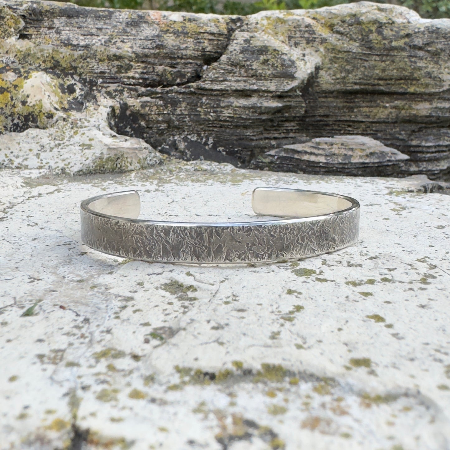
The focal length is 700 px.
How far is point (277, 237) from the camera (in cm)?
15.8
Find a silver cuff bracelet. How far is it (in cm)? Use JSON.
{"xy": [224, 239], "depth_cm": 15.6}
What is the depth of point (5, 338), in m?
0.128
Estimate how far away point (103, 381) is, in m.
0.117
